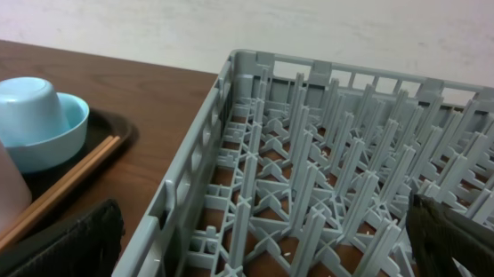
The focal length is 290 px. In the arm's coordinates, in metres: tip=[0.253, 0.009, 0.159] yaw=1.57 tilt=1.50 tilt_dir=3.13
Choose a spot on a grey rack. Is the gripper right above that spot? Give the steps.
Grey rack: at (238, 209)
Where the gripper would land: below the picture
Offset right in the picture ≈ -0.005 m
Offset up in the picture ≈ 0.091 m
Picture right, in the arm's axes = (cos(yaw), sin(yaw)) = (cos(1.57), sin(1.57)) = (0.001, 1.000)
Picture up, in the arm's axes = (-sin(yaw), cos(yaw)) = (-1.000, 0.001)
Move = offset right × picture right + offset up × picture up = -0.005 × (0.001, 1.000) + 0.091 × (-1.000, 0.001) = (-0.091, -0.005) m
Target = tip + move = (0.253, 0.009) + (-0.091, -0.005) = (0.162, 0.004) m
Distance to move = √((-0.091)² + (-0.005)²) = 0.091 m
Lined up (within 0.02 m)? 0.091 ≥ 0.02, so no
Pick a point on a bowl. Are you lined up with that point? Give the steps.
Bowl: at (36, 156)
Where the gripper would land: below the picture
Offset right in the picture ≈ -0.218 m
Offset up in the picture ≈ 0.174 m
Picture right, in the arm's axes = (cos(yaw), sin(yaw)) = (cos(1.57), sin(1.57)) = (0.001, 1.000)
Picture up, in the arm's axes = (-sin(yaw), cos(yaw)) = (-1.000, 0.001)
Move = offset right × picture right + offset up × picture up = -0.218 × (0.001, 1.000) + 0.174 × (-1.000, 0.001) = (-0.174, -0.218) m
Target = tip + move = (0.253, 0.009) + (-0.174, -0.218) = (0.079, -0.209) m
Distance to move = √((-0.174)² + (-0.218)²) = 0.279 m
Lined up (within 0.02 m)? 0.279 ≥ 0.02, so no
